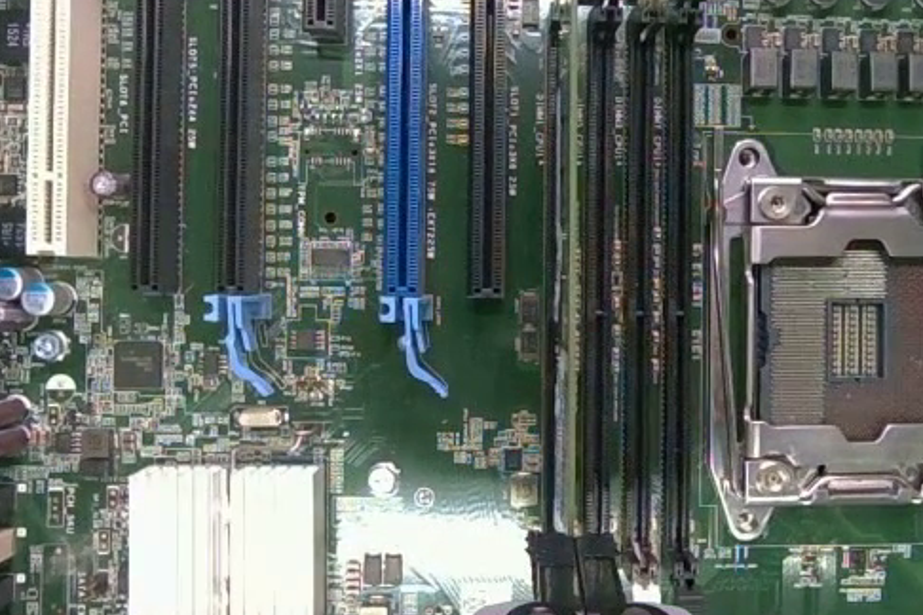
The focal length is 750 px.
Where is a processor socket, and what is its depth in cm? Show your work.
Position in the image: (853, 300)
Edges: (862, 182), (865, 504)
Size in pixels = sqrt((865 - 862)^2 + (504 - 182)^2) = 322 px
Physical size ≈ 8.4 cm
Depth = focal length * physical size / size in pixels = 750 * 8.4 / 322 = 19.6 cm
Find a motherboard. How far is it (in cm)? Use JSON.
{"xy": [435, 190], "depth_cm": 19.2}
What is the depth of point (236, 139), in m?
0.19
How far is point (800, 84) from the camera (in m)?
0.19
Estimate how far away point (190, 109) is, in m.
0.19
